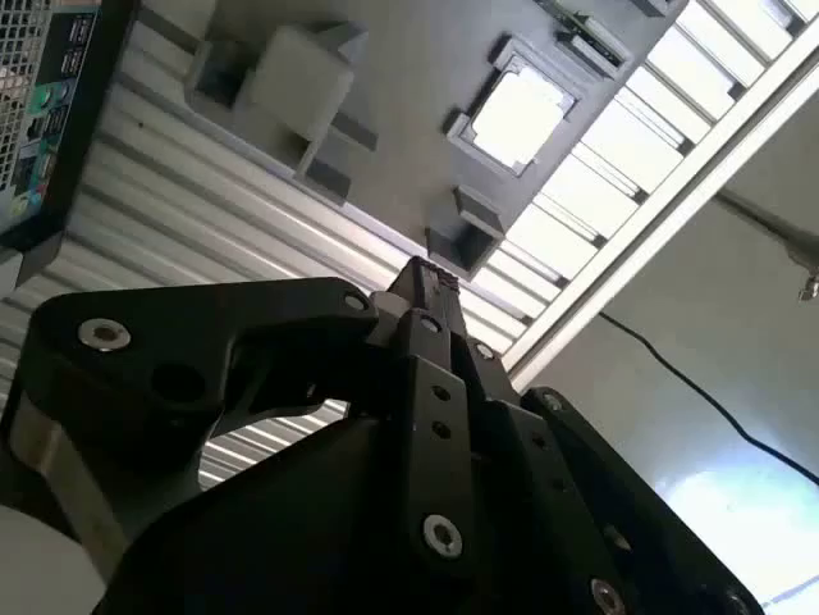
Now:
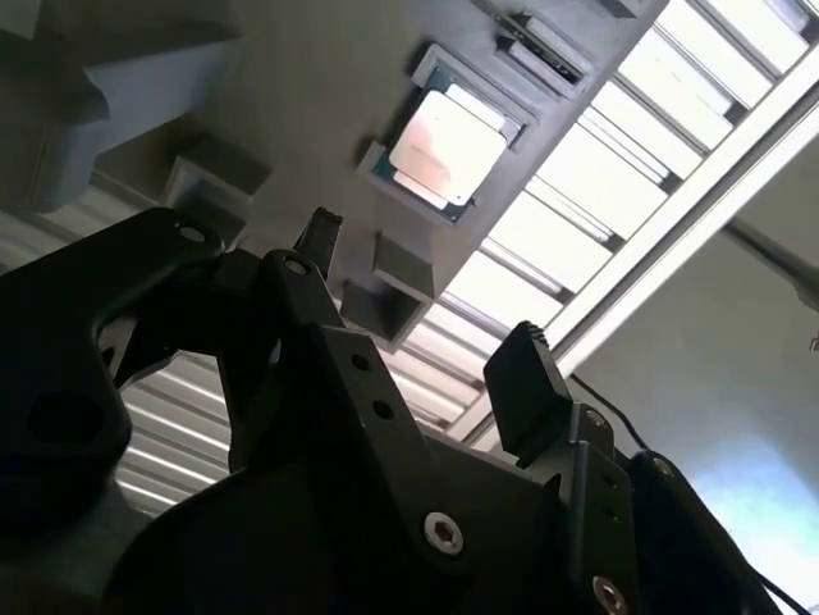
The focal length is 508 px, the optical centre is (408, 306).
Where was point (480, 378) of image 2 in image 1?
[527, 315]
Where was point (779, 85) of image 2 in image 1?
[770, 68]
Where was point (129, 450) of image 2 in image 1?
hidden
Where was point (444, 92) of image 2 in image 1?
[518, 74]
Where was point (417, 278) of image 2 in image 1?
[491, 222]
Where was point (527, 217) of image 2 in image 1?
[572, 175]
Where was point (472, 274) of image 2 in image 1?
[526, 224]
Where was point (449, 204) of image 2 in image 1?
[517, 162]
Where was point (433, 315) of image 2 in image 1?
[494, 260]
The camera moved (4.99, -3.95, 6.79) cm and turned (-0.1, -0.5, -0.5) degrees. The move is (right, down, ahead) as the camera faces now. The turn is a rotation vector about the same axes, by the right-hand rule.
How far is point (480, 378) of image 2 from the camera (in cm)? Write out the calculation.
Same point in image 1: (527, 315)
Lens distortion: small
With the camera's turn undone = (527, 315) rotated by (0.1, 0.5, 0.5) degrees = (532, 315)
Disparity in y = 315 - 378 = -63 px
Pixels from centre = 315 - 306 = 9 px
Depth = (focal length × move down - pixels from centre × move ahead) / disparity = (508 × (-3.95) - 9 × 6.79) / (-63) = (-2006.6 - 61.11) / (-63) = -2067.71 / (-63) = 32.8 cm
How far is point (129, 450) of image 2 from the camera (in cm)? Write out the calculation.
Same point in image 1: hidden, so can't triangulate
Depth ≈ 35.2 cm
